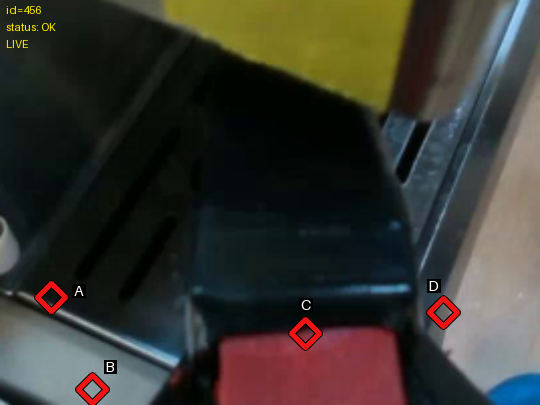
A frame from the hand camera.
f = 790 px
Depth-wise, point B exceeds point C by 5.8 inches.
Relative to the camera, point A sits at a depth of 9.8 inches.
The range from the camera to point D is 10.6 inches.
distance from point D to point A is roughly 5.0 inches
